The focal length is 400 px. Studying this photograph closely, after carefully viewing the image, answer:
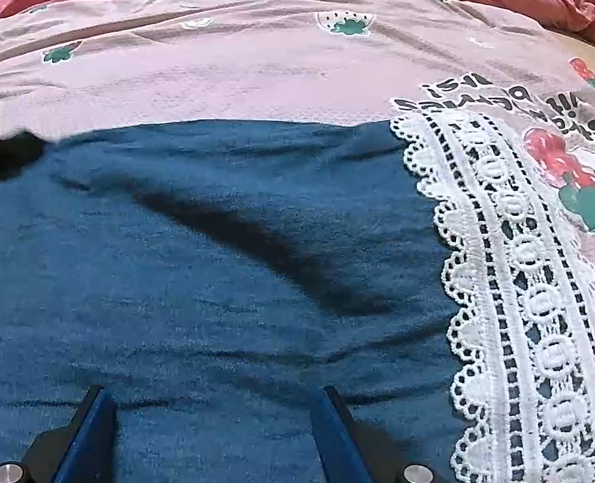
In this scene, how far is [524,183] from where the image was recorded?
0.145 m

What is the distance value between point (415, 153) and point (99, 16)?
0.516 meters

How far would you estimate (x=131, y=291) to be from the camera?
0.408ft

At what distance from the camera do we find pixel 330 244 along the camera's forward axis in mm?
138

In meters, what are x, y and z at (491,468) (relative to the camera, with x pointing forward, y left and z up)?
(0.090, -0.059, -0.059)

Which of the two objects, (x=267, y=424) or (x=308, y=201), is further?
(x=308, y=201)

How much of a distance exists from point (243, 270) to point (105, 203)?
0.069 metres

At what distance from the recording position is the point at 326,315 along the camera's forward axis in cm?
12.3

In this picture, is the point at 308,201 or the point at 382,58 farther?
the point at 382,58

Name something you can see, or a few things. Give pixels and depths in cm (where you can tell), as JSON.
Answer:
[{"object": "blue pants", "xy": [190, 285], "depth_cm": 12.8}, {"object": "white lace band", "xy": [543, 337]}]

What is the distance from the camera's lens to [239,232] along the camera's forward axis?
0.466 feet

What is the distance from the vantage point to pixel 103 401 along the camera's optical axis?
92mm

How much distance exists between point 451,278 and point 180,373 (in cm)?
9.1

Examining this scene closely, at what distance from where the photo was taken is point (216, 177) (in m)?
0.158

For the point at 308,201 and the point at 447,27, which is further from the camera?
the point at 447,27

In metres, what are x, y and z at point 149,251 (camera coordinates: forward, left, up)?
(0.136, 0.053, -0.003)

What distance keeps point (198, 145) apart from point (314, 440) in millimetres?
136

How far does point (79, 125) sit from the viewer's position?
0.784 ft
